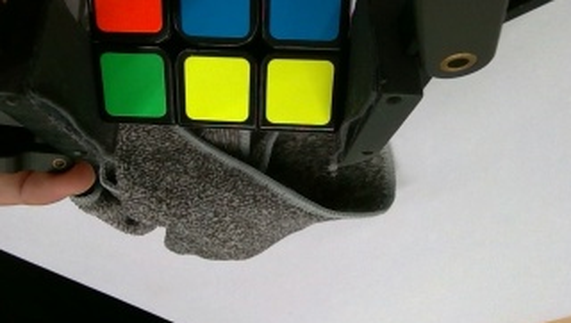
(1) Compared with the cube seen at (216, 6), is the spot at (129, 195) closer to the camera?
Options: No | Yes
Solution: No
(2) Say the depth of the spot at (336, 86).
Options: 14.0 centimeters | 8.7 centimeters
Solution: 8.7 centimeters
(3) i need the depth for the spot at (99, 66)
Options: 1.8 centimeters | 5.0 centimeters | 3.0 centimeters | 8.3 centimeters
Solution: 8.3 centimeters
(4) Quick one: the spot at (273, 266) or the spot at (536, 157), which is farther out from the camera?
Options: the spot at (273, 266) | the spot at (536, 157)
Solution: the spot at (273, 266)
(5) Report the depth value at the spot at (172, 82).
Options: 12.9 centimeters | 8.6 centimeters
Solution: 8.6 centimeters
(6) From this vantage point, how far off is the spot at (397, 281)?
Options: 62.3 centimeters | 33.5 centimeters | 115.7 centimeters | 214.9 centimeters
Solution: 33.5 centimeters
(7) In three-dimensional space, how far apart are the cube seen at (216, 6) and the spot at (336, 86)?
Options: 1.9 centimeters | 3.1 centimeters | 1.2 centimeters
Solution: 3.1 centimeters
